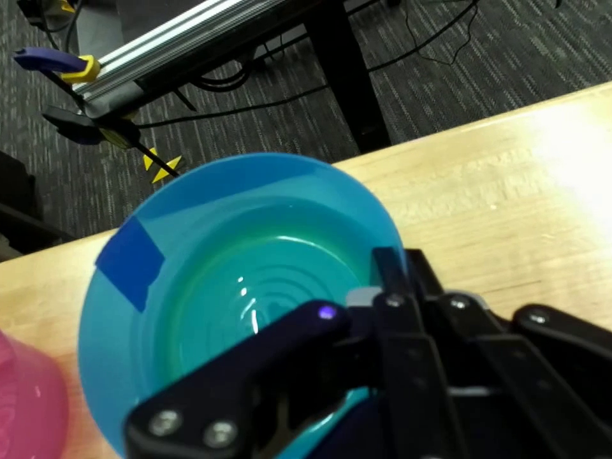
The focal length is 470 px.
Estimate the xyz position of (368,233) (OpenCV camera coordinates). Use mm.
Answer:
(24, 1, 182)

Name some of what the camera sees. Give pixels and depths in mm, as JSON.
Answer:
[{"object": "pink bowl", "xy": [39, 395], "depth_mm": 248}, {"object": "translucent blue bowl", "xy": [241, 287], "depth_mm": 205}]

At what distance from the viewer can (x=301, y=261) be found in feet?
0.665

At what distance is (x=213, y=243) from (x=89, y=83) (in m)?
0.388

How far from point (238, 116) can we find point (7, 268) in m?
1.320

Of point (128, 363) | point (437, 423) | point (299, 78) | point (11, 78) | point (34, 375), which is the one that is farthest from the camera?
point (11, 78)

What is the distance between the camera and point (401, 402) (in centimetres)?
8.0

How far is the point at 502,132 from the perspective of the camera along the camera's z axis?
0.245 meters

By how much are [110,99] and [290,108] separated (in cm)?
103.4

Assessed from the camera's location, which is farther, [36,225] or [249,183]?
[36,225]

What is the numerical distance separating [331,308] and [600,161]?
0.179 metres

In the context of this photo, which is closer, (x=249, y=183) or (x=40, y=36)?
(x=249, y=183)

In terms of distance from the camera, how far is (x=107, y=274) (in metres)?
0.192

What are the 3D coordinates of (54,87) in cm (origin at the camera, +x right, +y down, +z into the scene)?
(-108.1, -61.4, 204.2)

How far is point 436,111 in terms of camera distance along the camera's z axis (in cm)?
134.7

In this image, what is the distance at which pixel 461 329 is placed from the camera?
0.369 feet

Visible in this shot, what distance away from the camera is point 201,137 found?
1613 millimetres

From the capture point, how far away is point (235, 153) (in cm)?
153.7
